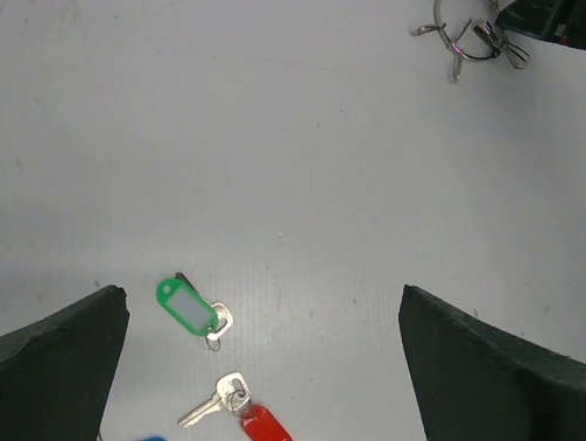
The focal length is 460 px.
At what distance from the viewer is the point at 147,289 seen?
0.303m

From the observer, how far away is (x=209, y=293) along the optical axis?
320 mm

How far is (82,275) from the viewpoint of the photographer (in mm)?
287

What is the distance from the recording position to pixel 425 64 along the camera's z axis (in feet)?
1.418

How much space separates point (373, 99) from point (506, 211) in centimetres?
17.1

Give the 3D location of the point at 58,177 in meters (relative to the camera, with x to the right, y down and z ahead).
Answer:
(-0.153, -0.028, 0.290)

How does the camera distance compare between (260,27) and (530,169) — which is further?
(530,169)

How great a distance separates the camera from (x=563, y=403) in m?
0.069

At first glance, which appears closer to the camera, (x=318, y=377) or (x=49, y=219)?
(x=49, y=219)

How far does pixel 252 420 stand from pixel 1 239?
0.203m

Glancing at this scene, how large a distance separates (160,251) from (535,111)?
0.402 meters

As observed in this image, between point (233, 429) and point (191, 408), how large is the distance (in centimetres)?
3.4

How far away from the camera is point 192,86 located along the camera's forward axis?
1.105ft

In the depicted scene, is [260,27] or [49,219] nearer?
[49,219]

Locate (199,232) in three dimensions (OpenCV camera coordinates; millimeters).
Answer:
(-67, 9, 323)

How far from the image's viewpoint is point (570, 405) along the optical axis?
0.067 m

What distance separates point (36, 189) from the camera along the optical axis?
28.4cm

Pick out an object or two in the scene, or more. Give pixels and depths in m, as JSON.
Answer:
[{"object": "green key", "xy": [188, 307], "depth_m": 0.308}]
